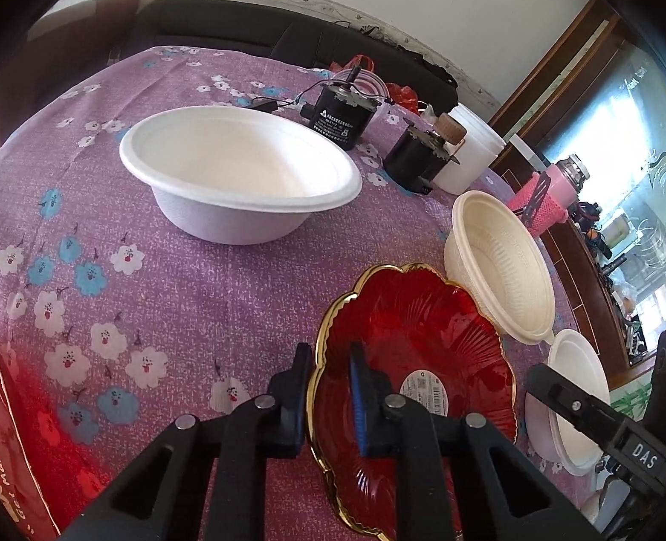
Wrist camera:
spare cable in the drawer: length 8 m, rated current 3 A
### Judging by depth only, is the white tub at (467, 157) nearer to the viewer than the white bowl at (241, 174)?
Nope

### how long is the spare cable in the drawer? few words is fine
8 m long

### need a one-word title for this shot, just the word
Tableware

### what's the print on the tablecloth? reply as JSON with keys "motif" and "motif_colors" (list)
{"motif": "flowers", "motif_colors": ["white", "blue"]}

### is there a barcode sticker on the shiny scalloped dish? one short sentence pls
Yes, there's a barcode sticker on it.

### Is the spot at (469, 183) less than 20cm out from the lens?
Nope

### Give me the depth of the red gold-rimmed plate at (420, 336). Measure in cm. Number only.
15.5

